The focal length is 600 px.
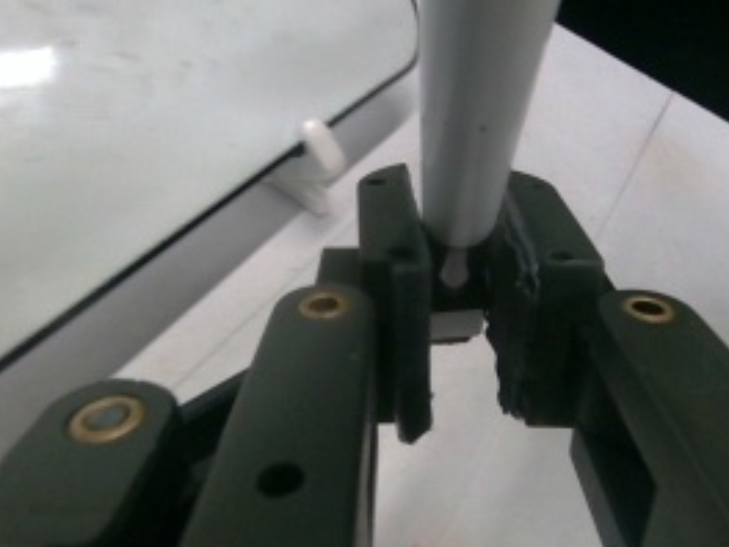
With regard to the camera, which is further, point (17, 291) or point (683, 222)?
point (683, 222)

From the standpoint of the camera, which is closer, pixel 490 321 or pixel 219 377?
pixel 490 321

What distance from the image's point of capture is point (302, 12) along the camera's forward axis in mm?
239

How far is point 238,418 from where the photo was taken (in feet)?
0.201

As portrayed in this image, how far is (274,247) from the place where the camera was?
9.22 inches

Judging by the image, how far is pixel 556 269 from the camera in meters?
0.082

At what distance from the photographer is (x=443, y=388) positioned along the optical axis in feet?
0.704

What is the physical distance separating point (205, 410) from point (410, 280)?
0.032m

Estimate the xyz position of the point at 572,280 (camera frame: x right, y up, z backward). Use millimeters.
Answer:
(30, -1, -83)

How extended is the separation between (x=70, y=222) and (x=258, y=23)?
0.340ft

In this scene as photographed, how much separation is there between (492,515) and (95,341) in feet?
0.447

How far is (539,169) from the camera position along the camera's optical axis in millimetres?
319

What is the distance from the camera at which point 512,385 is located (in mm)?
92

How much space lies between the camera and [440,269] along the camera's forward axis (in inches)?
3.93

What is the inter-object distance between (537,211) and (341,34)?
187 mm

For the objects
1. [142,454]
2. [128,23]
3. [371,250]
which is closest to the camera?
[142,454]

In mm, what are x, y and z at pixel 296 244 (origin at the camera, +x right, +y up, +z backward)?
(-26, 11, -238)
